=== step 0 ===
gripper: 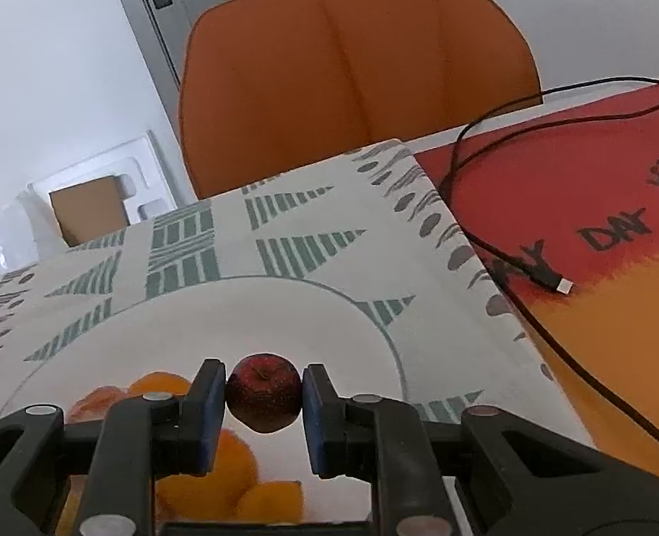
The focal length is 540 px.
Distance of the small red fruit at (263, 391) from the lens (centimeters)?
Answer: approximately 12.3 centimeters
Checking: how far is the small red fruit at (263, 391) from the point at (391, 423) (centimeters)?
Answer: approximately 4.1 centimeters
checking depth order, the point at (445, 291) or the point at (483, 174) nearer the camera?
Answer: the point at (445, 291)
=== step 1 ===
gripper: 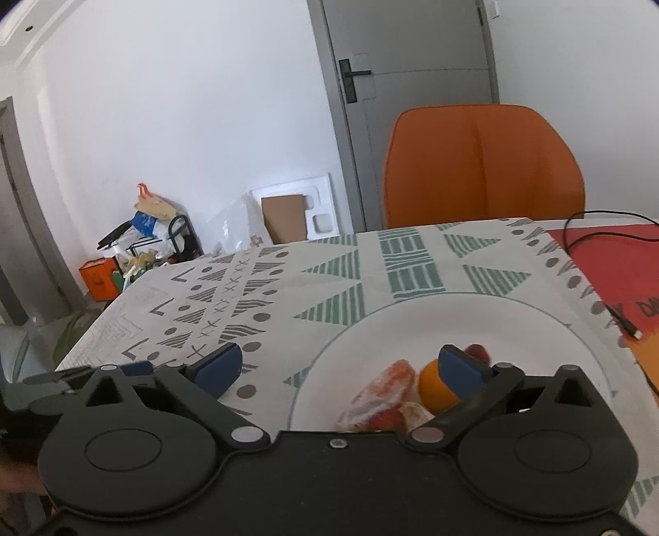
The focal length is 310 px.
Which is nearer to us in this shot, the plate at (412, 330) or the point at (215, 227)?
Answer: the plate at (412, 330)
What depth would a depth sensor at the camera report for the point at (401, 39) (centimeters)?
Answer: approximately 115.2 centimeters
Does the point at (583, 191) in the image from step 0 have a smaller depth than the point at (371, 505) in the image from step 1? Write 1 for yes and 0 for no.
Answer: 0
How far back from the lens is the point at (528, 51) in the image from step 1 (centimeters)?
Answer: approximately 81.9 centimeters
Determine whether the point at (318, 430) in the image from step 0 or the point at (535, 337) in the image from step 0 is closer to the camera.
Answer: the point at (318, 430) in the image from step 0
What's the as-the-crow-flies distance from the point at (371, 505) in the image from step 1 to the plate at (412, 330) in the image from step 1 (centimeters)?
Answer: approximately 19.8 centimeters
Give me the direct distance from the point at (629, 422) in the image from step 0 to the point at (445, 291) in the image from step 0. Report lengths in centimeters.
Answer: approximately 11.9 centimeters
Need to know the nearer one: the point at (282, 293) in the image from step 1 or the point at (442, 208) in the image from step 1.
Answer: the point at (282, 293) in the image from step 1
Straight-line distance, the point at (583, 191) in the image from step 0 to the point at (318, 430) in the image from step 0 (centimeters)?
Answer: approximately 31.2 centimeters
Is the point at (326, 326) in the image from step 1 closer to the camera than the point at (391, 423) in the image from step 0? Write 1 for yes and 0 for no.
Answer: 0
